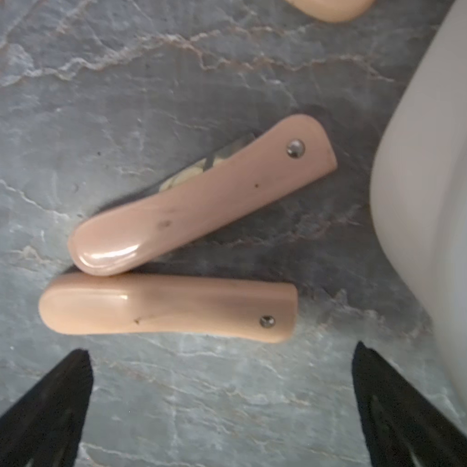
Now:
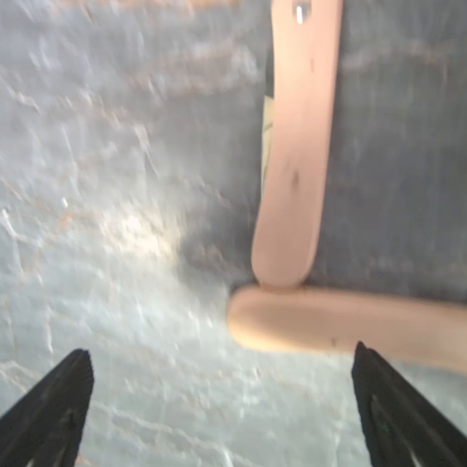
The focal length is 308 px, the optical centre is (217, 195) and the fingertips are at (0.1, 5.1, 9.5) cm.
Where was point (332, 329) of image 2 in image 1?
[139, 310]
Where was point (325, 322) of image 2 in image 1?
[132, 304]
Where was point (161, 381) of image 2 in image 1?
[5, 385]
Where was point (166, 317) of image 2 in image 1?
out of view
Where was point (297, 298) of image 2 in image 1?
[108, 285]
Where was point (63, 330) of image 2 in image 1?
out of view
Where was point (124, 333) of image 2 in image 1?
out of view
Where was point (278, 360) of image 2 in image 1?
[108, 346]
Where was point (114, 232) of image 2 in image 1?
out of view
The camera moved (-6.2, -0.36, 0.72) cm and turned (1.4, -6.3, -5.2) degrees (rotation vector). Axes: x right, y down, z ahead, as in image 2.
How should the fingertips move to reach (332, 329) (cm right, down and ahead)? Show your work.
In image 1: (139, 310)
Lens distortion: small
Without the rotation = (139, 310) rotated by (-1.4, 6.3, 5.2) degrees = (163, 310)
Shift in x = 163 − 332 = -169 px
Pixels from centre = 163 − 217 = -54 px
Depth = (focal length × move right − pixels from centre × move ahead) ÷ shift = (308 × (-6.2) − (-54) × 0.72) ÷ (-169) = (-1909.6 − (-38.88)) ÷ (-169) = -1870.72 ÷ (-169) = 11.1 cm
Right of the camera ≈ 4.2 cm
Down from the camera ≈ 4.5 cm
From the fingertips = (right, down, depth) − fingertips = (4.2, 4.5, 11.1) − (0.1, 5.1, 9.5) = (4.1, -0.6, 1.6) cm
Between the fingers? no
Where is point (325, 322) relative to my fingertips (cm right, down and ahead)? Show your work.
In image 1: (132, 304)
Lens distortion: small
Without the rotation = (132, 304) rotated by (-1.4, 6.3, 5.2) degrees = (157, 303)
Shift in x = 157 − 325 = -168 px
Pixels from centre = 157 − 217 = -60 px
Depth = (focal length × move right − pixels from centre × move ahead) ÷ shift = (308 × (-6.2) − (-60) × 0.72) ÷ (-168) = (-1909.6 − (-43.2)) ÷ (-168) = -1866.4 ÷ (-168) = 11.1 cm
Right of the camera ≈ 3.9 cm
Down from the camera ≈ 4.3 cm
From the fingertips = (right, down, depth) − fingertips = (3.9, 4.3, 11.1) − (0.1, 5.1, 9.5) = (3.8, -0.8, 1.6) cm
Between the fingers? no
